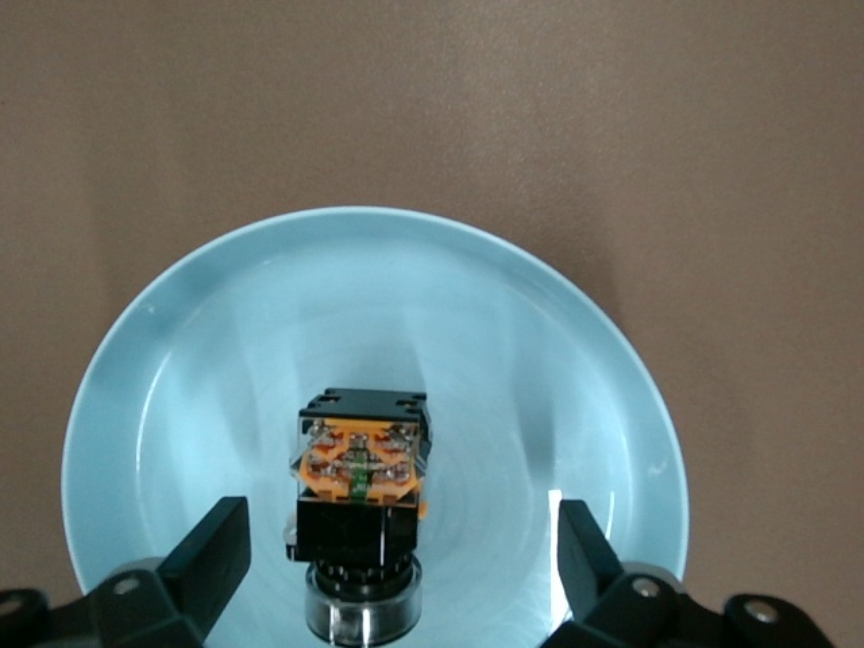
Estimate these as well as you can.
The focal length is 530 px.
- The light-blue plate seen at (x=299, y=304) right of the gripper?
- no
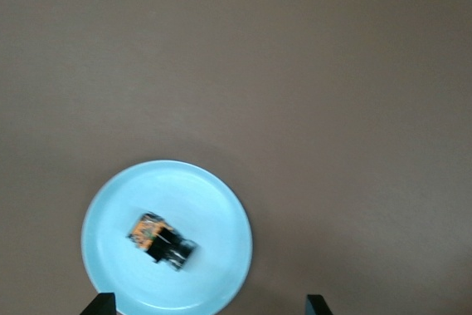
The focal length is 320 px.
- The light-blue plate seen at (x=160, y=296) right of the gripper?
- no
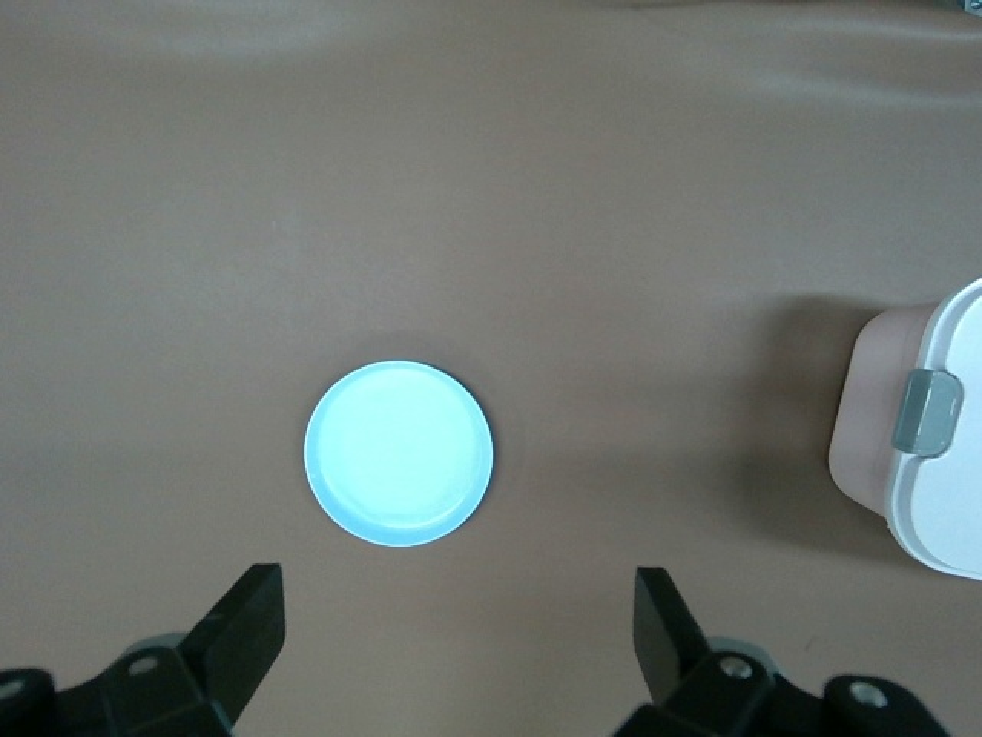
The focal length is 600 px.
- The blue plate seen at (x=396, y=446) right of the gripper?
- no
